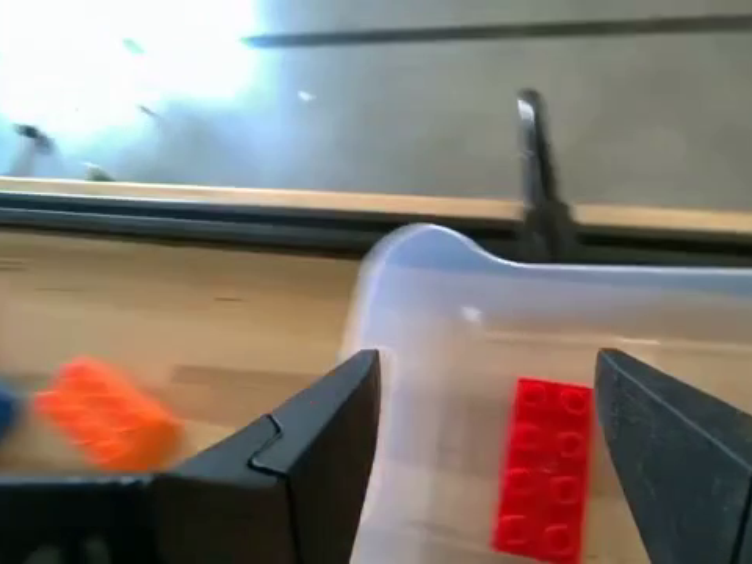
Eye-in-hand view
**To close the gap between the red block seen at <545, 472> and the orange block seen at <116, 423> by moving only the red block seen at <545, 472>, which way should the arm slide it in the image, right or left?**
Left.

**To line the orange block seen at <116, 423> up horizontally with the red block seen at <545, 472> in the image, which way should it not slide, left or right?**
Left.

